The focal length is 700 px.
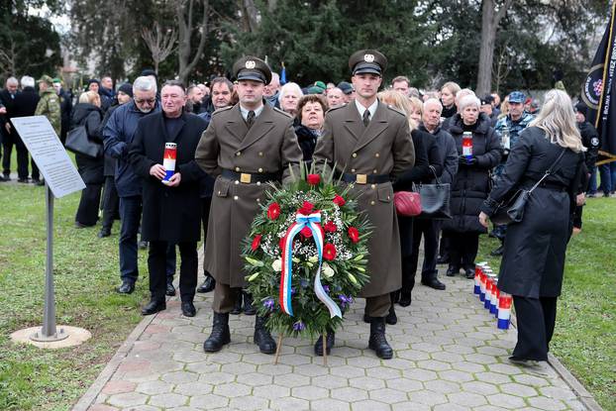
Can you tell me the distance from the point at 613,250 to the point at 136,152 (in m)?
7.57

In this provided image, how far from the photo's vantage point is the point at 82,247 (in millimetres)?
9531

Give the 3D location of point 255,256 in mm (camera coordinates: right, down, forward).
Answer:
(-408, 389, 5398)

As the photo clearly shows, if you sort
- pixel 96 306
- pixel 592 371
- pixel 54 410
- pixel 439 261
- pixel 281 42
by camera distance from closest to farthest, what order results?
1. pixel 54 410
2. pixel 592 371
3. pixel 96 306
4. pixel 439 261
5. pixel 281 42

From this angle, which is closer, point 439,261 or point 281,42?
point 439,261

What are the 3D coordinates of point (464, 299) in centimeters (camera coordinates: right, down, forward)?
(170, 102, 758)

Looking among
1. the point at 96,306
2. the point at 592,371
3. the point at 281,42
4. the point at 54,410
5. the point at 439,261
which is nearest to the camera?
the point at 54,410

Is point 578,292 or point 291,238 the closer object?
point 291,238

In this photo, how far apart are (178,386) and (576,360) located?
3262mm

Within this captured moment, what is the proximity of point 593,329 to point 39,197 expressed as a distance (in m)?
10.6

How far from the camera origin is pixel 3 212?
11.9 metres

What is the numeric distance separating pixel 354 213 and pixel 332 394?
1343 millimetres

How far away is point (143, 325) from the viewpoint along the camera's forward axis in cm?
627

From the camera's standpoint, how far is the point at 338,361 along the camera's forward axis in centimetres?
556

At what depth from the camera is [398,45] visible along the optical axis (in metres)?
22.0

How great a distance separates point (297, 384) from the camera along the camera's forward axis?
16.6 ft

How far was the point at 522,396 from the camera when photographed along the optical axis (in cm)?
500

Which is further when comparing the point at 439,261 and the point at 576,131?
the point at 439,261

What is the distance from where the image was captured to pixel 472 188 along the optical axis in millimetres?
8438

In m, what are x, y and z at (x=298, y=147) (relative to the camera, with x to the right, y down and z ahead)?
(-0.08, -0.47, 5.69)

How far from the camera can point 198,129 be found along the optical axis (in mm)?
6453

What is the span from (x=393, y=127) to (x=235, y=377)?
229 cm

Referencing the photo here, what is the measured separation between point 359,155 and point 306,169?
49 cm
